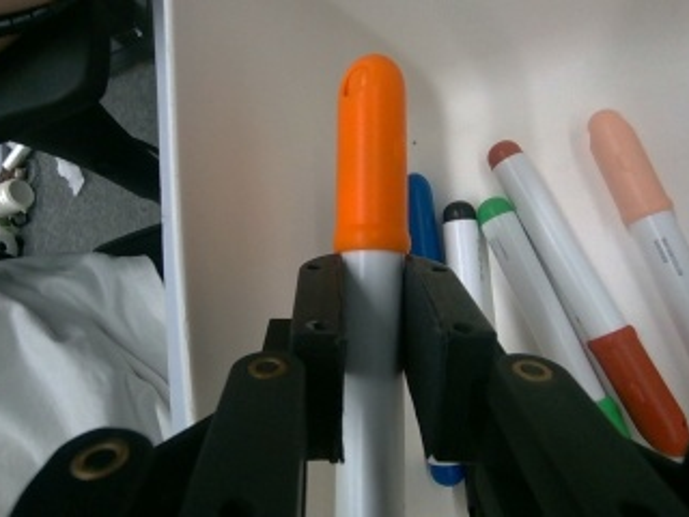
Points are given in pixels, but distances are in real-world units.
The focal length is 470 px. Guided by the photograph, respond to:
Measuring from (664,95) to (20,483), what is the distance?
0.44 m

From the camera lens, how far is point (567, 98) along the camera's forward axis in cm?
20.4

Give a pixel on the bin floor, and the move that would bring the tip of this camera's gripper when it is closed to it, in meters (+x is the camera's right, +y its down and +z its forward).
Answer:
(496,72), offset (0.063, -0.089, 0.097)

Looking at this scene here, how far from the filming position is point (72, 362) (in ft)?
1.06

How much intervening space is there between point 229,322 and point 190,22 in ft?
0.23

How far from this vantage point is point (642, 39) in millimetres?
190

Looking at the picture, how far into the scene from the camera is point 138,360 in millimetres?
368

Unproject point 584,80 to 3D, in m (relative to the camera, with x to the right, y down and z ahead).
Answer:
(0.101, -0.075, 0.201)

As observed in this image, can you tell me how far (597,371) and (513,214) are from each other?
6.9cm

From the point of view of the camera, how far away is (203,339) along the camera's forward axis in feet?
0.31

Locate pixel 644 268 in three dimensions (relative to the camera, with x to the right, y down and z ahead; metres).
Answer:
(0.116, 0.004, 0.185)

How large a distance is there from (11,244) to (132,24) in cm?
68.0

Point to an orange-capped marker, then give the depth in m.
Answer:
(371, 162), 0.103 m

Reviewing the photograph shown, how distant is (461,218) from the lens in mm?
202

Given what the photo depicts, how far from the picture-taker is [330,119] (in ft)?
0.53

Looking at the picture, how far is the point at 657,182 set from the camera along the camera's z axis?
181 millimetres

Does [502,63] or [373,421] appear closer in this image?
[373,421]

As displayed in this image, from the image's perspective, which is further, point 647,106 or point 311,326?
point 647,106

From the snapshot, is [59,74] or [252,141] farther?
[59,74]
